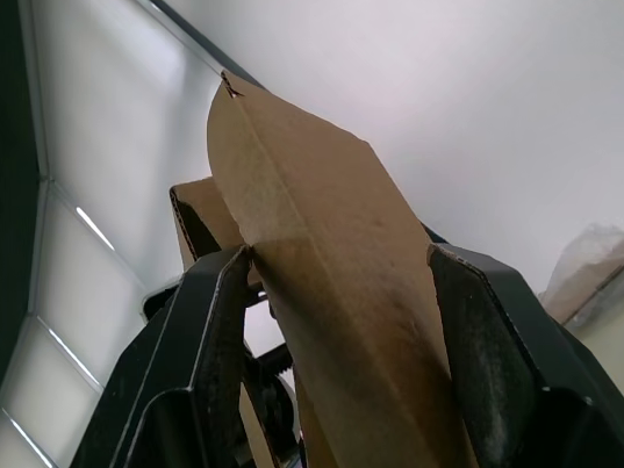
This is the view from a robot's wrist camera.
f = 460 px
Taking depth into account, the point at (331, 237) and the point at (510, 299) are 3.4 cm apart.
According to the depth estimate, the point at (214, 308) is 7.1 cm from the camera.
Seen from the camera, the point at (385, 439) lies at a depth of 7.7 cm.
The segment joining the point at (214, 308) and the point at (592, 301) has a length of 58.4 cm.
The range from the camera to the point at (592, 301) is 53.6 cm.
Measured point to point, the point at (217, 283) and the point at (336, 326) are 2.3 cm apart.
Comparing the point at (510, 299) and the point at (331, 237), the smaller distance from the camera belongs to the point at (510, 299).
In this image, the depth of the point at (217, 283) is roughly 7.5 cm.
